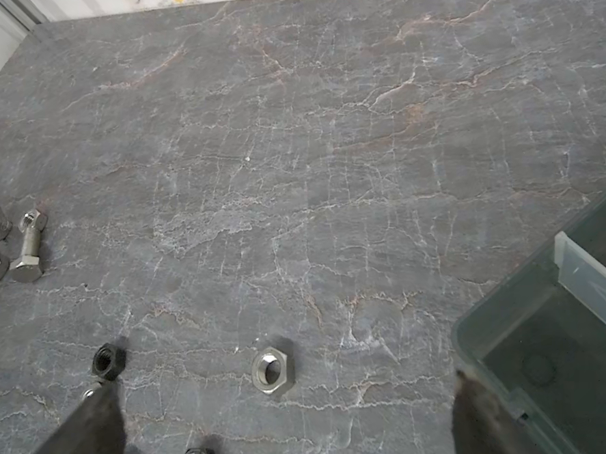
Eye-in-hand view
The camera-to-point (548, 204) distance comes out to 28 cm.
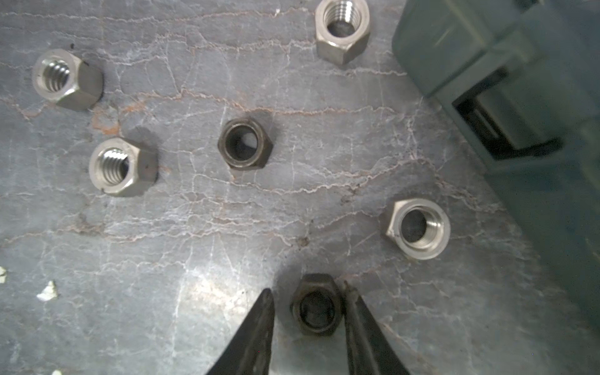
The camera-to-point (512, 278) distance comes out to 9 cm.
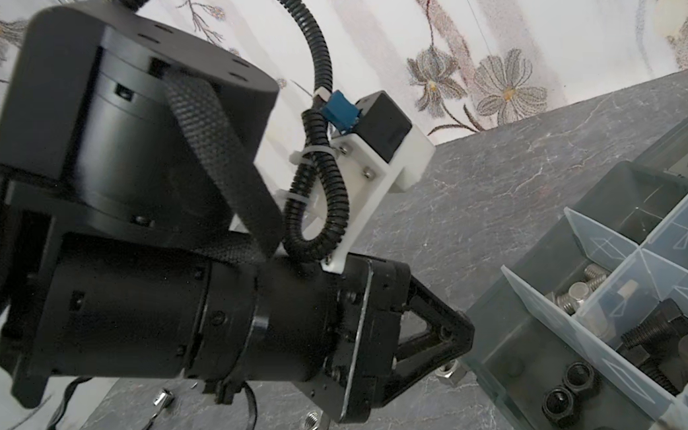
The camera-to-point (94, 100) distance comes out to 15 cm.
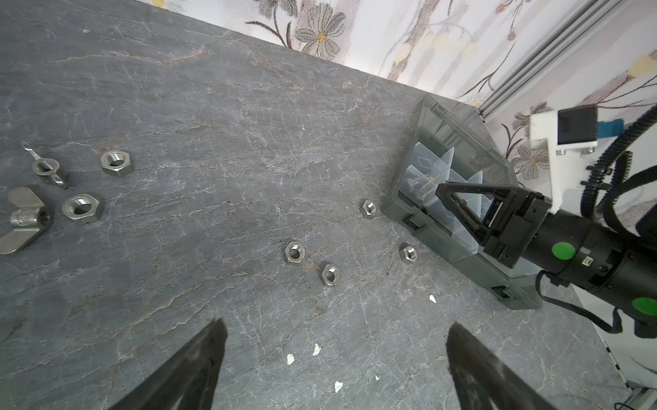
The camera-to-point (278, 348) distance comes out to 24 cm.
